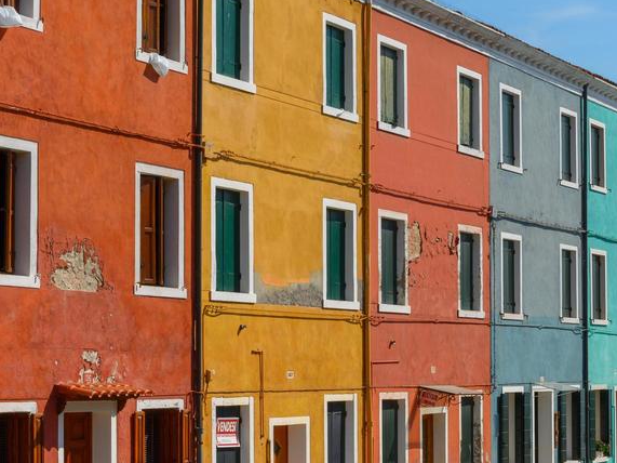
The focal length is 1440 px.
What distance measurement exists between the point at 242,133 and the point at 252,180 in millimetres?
658

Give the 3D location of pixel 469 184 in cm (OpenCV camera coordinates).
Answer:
(292, -85, 2618)

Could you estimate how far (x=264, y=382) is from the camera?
65.0 feet

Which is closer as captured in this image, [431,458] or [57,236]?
[57,236]

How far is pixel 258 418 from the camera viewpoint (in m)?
19.6

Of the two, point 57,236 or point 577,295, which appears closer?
point 57,236

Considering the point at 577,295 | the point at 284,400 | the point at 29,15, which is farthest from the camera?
the point at 577,295

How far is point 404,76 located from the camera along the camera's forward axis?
2423 cm

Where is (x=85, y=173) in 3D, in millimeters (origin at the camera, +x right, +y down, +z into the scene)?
(-2602, -673, 16910)

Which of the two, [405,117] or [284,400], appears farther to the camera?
[405,117]

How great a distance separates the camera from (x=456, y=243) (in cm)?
2554

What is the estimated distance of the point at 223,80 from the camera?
1938 centimetres

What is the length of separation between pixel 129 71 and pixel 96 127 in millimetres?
980

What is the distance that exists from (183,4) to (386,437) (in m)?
7.99

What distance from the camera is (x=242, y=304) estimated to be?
19.5 metres

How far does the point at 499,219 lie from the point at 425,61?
12.8ft

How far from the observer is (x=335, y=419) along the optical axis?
21593mm

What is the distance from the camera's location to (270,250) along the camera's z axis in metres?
20.3

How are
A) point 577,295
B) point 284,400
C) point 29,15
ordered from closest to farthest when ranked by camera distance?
1. point 29,15
2. point 284,400
3. point 577,295

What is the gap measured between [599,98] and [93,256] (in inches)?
706

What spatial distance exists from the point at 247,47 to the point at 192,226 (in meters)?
2.89

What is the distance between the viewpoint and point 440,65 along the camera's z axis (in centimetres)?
2544

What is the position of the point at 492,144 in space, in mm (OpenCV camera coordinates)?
(3454, -1630, 27220)
